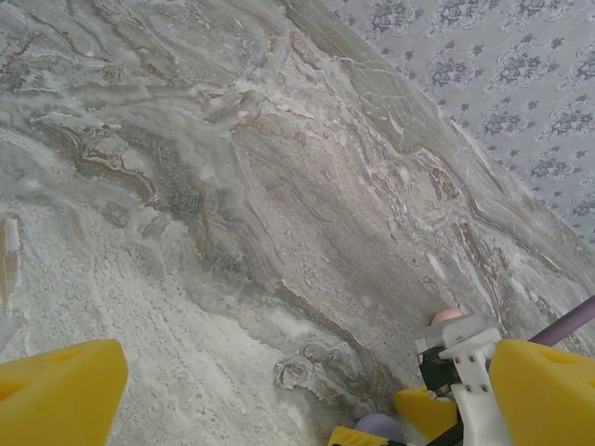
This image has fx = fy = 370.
(1) Estimate depth: pixel [531, 289]. No need to be exact.
Solution: about 48 cm
(2) Check if pixel [315, 55] is closer to camera than pixel [56, 266].
Solution: no
(3) How long would a straight line from pixel [315, 55] to pixel [348, 54] be? No need to be exact.
Solution: about 6 cm
(4) How far into the scene is pixel [575, 197], counting from the camera? No need to be exact.
Solution: about 60 cm
(5) Along the viewing direction, how far away is pixel [138, 127]? No need to be exact.
Solution: about 28 cm
(6) Which is further off, pixel [112, 324] or pixel [348, 54]?
Solution: pixel [348, 54]
